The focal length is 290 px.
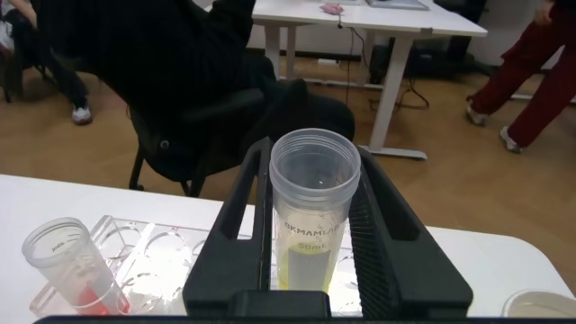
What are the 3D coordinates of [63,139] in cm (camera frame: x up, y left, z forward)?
(14.7, 129.5, 168.3)

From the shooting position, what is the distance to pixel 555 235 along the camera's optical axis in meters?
1.264

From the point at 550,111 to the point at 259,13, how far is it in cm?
157.8

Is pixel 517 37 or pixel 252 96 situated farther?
pixel 517 37

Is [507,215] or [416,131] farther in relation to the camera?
[416,131]

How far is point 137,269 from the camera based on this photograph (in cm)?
23.9

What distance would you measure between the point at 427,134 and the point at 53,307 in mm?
1996

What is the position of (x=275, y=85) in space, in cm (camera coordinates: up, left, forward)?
(25.0, 3.2, 91.4)

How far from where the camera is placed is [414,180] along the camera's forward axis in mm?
1520

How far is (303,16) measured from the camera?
1.222 meters

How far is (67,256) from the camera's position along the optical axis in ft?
0.547

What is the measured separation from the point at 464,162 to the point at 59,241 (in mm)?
1881

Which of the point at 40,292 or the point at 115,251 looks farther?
the point at 40,292

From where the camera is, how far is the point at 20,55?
1.821 m

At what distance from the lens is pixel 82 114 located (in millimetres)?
1799

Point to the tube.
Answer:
[314,211]

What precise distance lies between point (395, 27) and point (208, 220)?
1168 millimetres

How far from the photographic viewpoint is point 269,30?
4.499 feet
